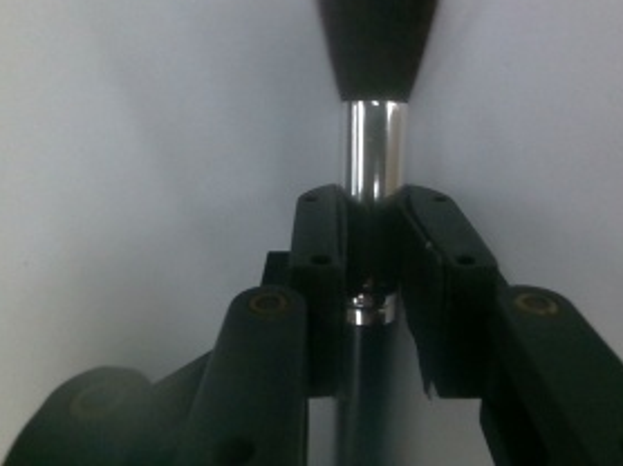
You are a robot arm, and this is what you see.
The maximum extent of the silver ferrule at (373, 115) is roughly 18 millimetres.
The camera sees the silver ferrule at (373, 115) at a depth of 84 millimetres.
